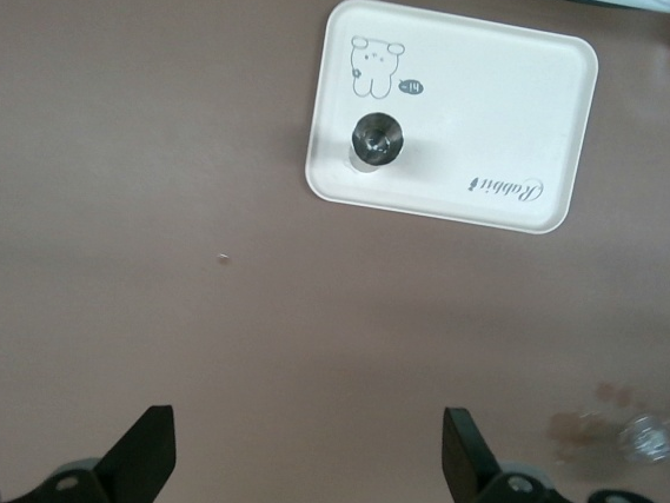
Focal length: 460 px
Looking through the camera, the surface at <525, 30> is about 0.515 m away.
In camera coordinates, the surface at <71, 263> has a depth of 0.534 m.
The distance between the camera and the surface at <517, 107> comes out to 0.524 m.
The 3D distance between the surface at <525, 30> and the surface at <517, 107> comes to 0.085 m.
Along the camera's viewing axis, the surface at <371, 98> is 0.519 m out.
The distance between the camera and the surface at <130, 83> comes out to 0.514 m.
